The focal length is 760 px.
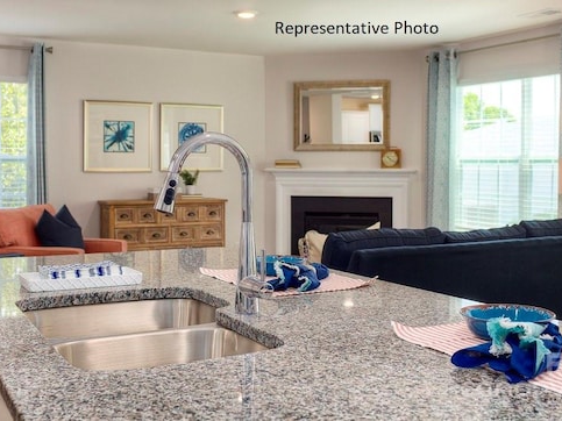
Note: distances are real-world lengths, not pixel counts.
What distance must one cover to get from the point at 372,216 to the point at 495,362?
6803mm

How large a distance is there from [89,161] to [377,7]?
3231 millimetres

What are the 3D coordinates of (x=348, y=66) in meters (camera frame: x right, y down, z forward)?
(0.72, -1.54, 8.11)

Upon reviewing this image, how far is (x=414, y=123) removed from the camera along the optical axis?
799 cm

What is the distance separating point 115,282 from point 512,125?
560cm

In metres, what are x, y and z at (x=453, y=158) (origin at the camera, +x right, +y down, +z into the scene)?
(1.73, -0.52, 7.60)

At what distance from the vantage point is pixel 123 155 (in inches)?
298

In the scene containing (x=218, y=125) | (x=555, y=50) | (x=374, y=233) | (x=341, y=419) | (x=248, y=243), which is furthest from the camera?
(x=218, y=125)

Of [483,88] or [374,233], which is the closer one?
[374,233]

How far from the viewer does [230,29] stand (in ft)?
21.9

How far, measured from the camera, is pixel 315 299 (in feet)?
6.63

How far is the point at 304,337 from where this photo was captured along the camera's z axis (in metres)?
1.57

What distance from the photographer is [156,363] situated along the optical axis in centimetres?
184

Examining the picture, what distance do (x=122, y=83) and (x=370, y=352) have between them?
6.50m

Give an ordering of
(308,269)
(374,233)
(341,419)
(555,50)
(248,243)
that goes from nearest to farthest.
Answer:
1. (341,419)
2. (248,243)
3. (308,269)
4. (374,233)
5. (555,50)

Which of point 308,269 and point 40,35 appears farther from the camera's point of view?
point 40,35

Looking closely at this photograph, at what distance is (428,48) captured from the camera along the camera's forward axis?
25.4 feet

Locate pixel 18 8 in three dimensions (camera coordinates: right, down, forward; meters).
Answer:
(-1.99, -1.53, 5.78)

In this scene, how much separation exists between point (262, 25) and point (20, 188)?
2.77m

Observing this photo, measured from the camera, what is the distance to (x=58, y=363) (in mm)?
1404

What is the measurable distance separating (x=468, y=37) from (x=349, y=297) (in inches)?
226

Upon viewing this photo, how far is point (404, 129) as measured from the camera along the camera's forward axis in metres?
8.03

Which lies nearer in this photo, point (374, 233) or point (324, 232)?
point (374, 233)
